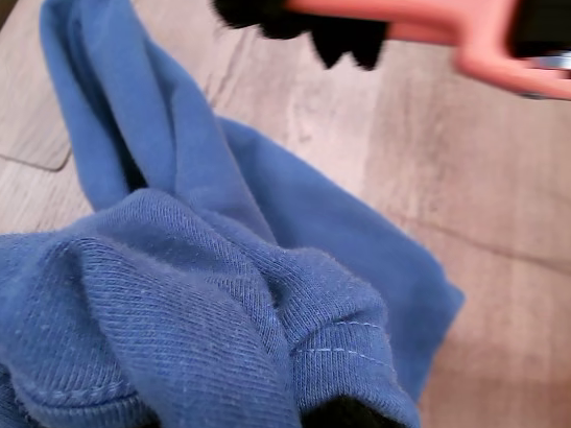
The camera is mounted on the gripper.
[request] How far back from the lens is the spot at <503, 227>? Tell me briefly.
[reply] Looks like 0.319 m.
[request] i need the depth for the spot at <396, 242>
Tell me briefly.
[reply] 0.266 m.
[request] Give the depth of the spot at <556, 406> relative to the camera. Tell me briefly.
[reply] About 0.287 m.
